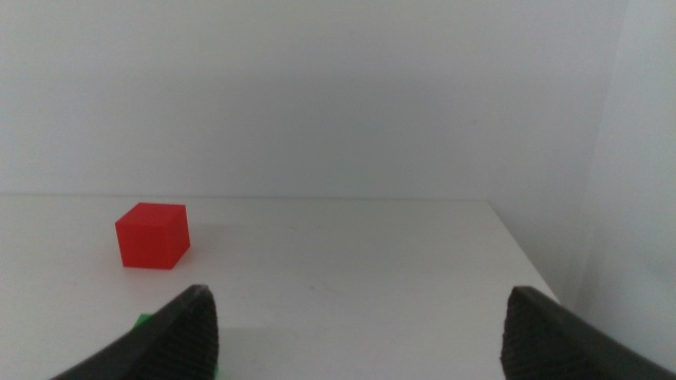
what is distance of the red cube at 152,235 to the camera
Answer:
490 millimetres.
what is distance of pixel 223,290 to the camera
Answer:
466 millimetres.
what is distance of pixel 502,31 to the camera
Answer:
593 millimetres.
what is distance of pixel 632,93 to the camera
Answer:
563 millimetres.
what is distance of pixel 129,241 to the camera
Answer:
494 millimetres.
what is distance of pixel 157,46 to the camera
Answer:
590 millimetres.
